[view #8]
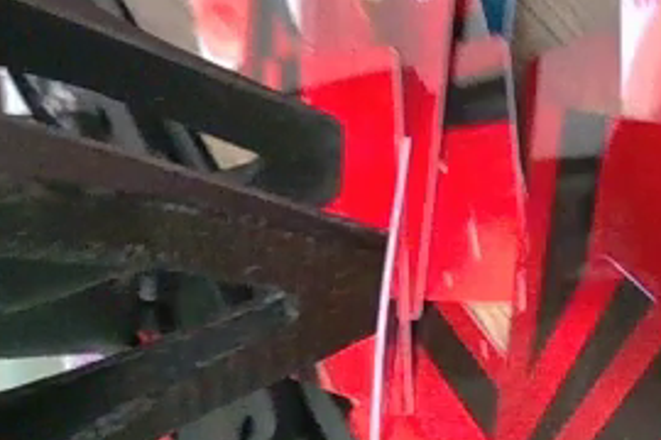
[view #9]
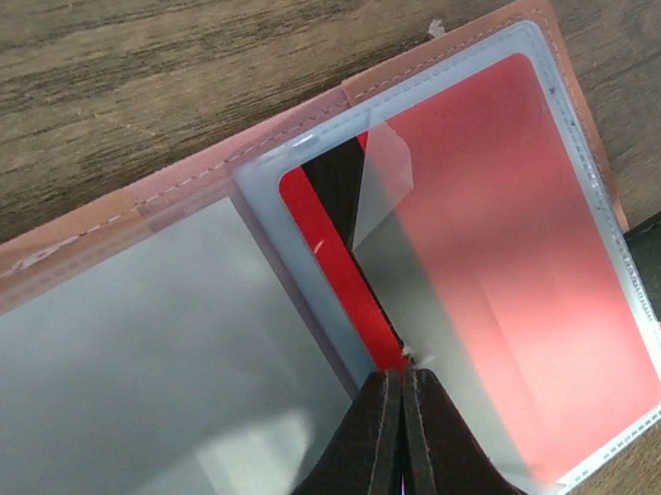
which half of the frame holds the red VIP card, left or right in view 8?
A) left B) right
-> B) right
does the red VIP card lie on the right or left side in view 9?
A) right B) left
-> A) right
